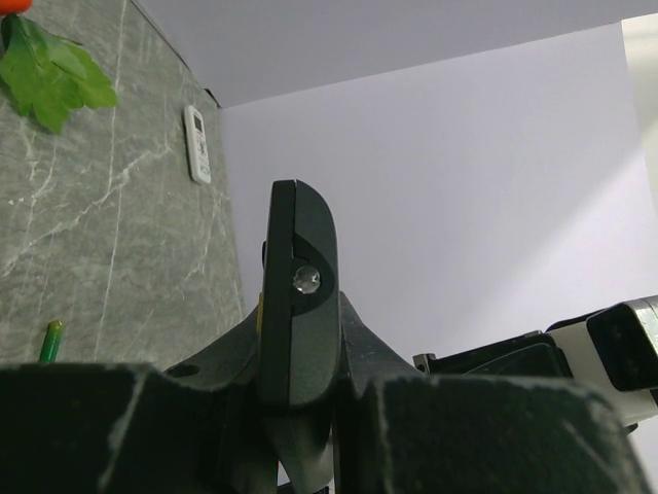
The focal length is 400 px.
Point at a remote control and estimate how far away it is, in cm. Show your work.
Position in the image: (197, 149)
Opposite edges: (191, 106), (202, 183)
Apparent size = sqrt((202 - 191)**2 + (183 - 106)**2) = 78 px
Actual size ~ 13.5 cm
Depth = focal length * actual size / apparent size = 400 * 13.5 / 78 = 69.2 cm
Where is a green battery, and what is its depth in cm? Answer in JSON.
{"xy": [56, 328], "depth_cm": 33.2}
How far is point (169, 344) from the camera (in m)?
0.52
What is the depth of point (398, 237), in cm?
85.4
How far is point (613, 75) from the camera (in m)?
0.84
